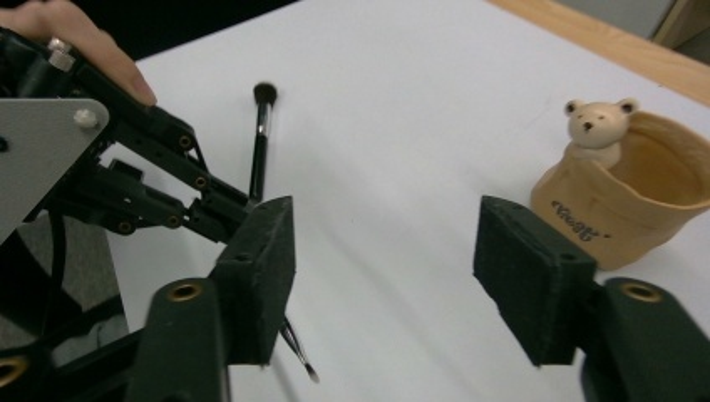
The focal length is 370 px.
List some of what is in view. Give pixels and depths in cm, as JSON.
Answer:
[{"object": "brush", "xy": [262, 141], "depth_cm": 33.9}, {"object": "desk", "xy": [402, 124], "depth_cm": 34.7}, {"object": "cup", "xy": [635, 201], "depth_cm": 19.2}]

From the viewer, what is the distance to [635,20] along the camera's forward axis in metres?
1.218

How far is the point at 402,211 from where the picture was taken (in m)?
0.289

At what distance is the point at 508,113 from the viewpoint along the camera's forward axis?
0.344m

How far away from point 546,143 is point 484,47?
0.154 metres

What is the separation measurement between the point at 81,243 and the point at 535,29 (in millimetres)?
1245

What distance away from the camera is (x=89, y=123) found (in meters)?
0.106

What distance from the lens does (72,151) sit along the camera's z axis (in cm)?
10.9

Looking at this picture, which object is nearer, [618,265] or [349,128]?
[618,265]

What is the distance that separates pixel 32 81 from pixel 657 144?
32.3cm

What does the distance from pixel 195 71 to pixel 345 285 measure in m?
0.333

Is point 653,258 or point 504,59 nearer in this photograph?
point 653,258

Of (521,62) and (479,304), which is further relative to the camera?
(521,62)

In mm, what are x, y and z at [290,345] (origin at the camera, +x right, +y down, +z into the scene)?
(-40, 92, 230)

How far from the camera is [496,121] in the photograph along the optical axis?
1.109 ft

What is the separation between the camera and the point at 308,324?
0.243 meters

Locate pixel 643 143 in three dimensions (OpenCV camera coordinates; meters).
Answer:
(0.187, -0.037, 0.233)

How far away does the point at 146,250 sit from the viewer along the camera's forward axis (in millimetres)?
289
